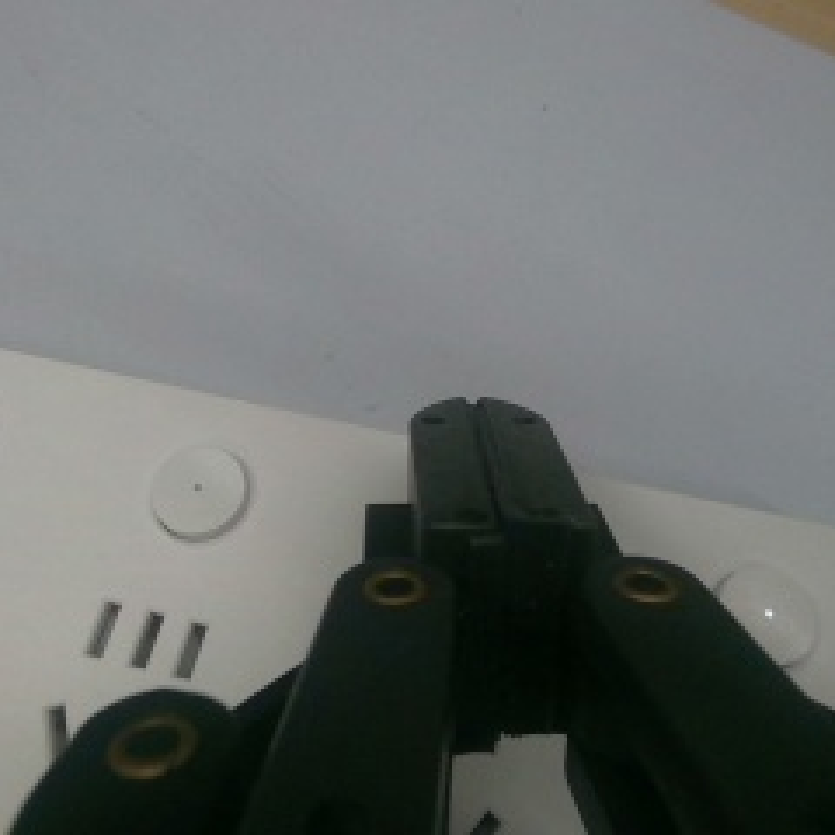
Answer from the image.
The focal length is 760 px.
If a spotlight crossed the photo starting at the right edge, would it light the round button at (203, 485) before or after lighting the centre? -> After.
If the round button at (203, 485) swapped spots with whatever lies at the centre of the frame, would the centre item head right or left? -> Left.
